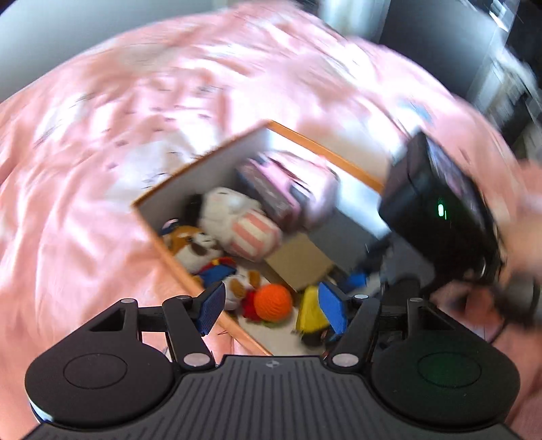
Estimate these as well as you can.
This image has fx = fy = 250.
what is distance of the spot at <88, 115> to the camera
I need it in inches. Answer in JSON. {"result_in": 15.5}
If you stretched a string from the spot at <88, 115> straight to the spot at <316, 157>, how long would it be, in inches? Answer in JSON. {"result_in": 18.9}
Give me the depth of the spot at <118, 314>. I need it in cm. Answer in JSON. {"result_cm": 8.0}
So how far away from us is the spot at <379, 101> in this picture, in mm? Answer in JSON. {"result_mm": 370}
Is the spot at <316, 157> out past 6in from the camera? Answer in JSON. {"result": true}
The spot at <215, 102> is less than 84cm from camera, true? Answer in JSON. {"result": true}
